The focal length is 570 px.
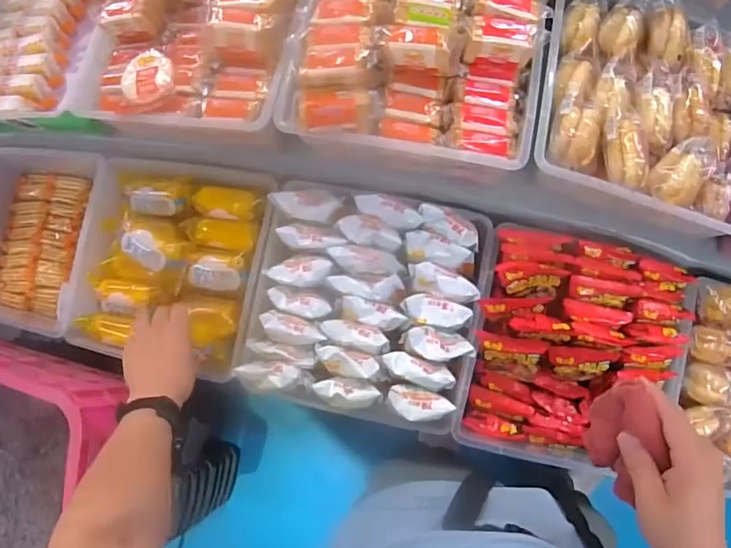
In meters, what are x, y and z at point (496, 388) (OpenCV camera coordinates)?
(0.184, 0.156, 0.760)

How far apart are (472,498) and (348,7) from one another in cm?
57.2

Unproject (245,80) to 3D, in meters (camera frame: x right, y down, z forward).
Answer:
(-0.147, -0.246, 0.671)

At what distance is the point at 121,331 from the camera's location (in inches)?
30.99

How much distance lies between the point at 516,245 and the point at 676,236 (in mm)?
246

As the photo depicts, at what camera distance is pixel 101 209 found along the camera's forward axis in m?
0.803

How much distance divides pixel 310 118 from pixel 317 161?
0.434 feet

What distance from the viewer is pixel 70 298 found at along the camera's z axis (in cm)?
78.6

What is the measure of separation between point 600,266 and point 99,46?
0.743 metres

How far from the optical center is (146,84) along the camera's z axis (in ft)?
2.182

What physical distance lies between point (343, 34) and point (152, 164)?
379 millimetres

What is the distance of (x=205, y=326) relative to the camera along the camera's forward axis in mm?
756

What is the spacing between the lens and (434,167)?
0.713 meters

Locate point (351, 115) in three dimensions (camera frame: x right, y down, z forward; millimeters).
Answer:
(-14, -179, 620)

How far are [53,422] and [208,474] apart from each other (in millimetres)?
348

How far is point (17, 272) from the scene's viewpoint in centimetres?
91.1

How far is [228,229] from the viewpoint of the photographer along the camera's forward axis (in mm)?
816

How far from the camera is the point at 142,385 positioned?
2.022 feet
